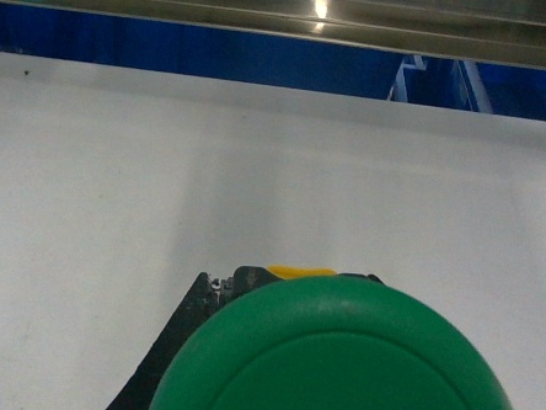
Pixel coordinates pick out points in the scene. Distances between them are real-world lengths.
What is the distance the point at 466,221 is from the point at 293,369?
0.342 metres

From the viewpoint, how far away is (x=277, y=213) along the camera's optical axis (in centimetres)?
36.0

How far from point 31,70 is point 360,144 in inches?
11.88

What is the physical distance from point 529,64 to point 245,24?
21.4cm

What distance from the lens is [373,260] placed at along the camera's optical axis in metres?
0.346

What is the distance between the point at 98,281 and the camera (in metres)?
0.310

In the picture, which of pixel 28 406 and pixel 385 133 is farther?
pixel 385 133

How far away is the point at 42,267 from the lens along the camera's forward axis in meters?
0.311

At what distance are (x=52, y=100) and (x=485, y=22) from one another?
34.6 cm

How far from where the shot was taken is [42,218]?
13.18 inches

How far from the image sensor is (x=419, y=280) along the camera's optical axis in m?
0.341

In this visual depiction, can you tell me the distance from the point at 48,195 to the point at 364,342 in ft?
1.084

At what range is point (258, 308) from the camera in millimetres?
70

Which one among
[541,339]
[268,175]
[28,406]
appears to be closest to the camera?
[28,406]

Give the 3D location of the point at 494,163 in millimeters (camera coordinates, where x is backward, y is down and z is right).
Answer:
(-421, -35, 184)

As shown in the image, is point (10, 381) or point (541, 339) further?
point (541, 339)

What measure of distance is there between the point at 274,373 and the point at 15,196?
335 millimetres

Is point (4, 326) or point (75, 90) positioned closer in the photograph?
point (4, 326)

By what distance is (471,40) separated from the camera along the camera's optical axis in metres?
0.364

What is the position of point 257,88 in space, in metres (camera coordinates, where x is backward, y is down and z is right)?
(-0.445, -0.107, -0.014)

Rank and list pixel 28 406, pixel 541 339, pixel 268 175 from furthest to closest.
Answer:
1. pixel 268 175
2. pixel 541 339
3. pixel 28 406

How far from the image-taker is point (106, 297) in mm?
304

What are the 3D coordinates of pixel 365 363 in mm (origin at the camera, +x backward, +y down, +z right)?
(-67, 21, 12)
